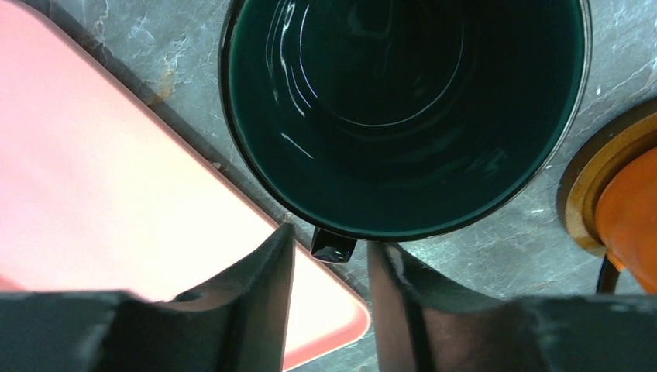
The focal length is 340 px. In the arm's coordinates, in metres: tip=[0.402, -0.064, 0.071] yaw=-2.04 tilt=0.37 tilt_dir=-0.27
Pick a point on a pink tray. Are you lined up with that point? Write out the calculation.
Pink tray: at (124, 212)
Spot straight below the gripper: (337, 168)
Gap right in the image ≈ -0.143 m
Gap up in the image ≈ -0.036 m
Image right, in the arm's axes = (cos(yaw), sin(yaw)) = (cos(-2.04), sin(-2.04)) = (-0.452, -0.892)
Image up, in the arm's axes = (-sin(yaw), cos(yaw)) = (0.892, -0.452)
Move = gap right · image right + gap up · image up = -0.143 · (-0.452, -0.892) + (-0.036) · (0.892, -0.452) = (0.033, 0.144) m
Goal = tip + move = (0.402, -0.064) + (0.033, 0.144) = (0.435, 0.080) m
Length of the move = √(0.033² + 0.144²) = 0.148 m
Lined up (within 0.02 m)? 0.148 ≥ 0.02, so no
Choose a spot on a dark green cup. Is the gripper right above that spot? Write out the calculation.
Dark green cup: at (400, 101)
Spot straight below the gripper: (337, 168)
Gap right in the image ≈ 0.031 m
Gap up in the image ≈ 0.048 m
Image right, in the arm's axes = (cos(yaw), sin(yaw)) = (cos(-2.04), sin(-2.04)) = (-0.452, -0.892)
Image up, in the arm's axes = (-sin(yaw), cos(yaw)) = (0.892, -0.452)
Move = gap right · image right + gap up · image up = 0.031 · (-0.452, -0.892) + 0.048 · (0.892, -0.452) = (0.029, -0.049) m
Goal = tip + move = (0.402, -0.064) + (0.029, -0.049) = (0.431, -0.113) m
Length of the move = √(0.029² + (-0.049)²) = 0.057 m
Lined up (within 0.02 m)? 0.057 ≥ 0.02, so no
